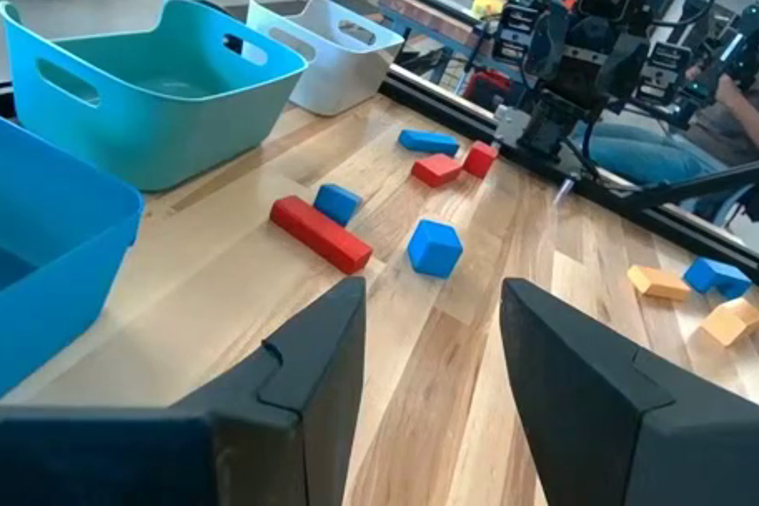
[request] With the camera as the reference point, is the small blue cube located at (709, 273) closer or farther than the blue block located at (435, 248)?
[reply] farther
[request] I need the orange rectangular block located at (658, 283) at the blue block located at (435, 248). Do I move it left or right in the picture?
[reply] left
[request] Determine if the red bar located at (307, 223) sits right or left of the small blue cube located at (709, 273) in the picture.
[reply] left
